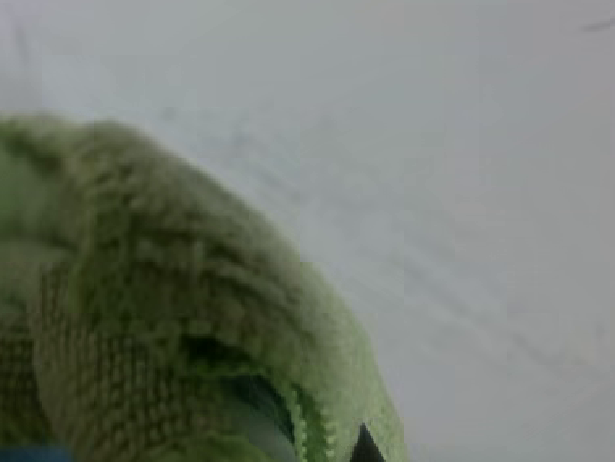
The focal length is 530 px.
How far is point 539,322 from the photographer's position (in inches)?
13.32

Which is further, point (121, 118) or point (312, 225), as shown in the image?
point (312, 225)

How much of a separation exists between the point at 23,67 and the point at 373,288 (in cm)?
21.3

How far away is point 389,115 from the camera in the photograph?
243 millimetres

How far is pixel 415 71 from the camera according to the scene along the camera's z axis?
0.23 m

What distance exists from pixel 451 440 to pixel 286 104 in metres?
0.32

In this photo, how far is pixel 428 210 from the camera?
0.915ft

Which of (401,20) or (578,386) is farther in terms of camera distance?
(578,386)

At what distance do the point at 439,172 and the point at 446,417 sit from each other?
230 mm

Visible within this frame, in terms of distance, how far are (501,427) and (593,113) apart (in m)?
0.28

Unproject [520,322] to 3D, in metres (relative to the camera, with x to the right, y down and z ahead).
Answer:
(0.138, 0.059, 0.338)

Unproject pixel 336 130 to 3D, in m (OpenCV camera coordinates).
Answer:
(0.014, -0.047, 0.247)

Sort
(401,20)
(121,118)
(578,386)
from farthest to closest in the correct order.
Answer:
1. (578,386)
2. (121,118)
3. (401,20)

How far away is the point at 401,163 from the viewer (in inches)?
10.23

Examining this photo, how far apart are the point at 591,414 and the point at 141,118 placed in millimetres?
396

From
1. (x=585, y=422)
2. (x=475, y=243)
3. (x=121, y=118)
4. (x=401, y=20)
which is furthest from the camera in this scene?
(x=585, y=422)

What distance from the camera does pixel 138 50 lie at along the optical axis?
0.22m

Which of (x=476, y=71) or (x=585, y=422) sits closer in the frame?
(x=476, y=71)

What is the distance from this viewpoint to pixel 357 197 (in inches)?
10.72

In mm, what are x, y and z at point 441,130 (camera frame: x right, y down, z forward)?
(63, -47, 248)

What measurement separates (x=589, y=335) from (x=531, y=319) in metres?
0.05

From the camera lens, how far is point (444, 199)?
0.900 ft

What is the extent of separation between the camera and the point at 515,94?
0.24m
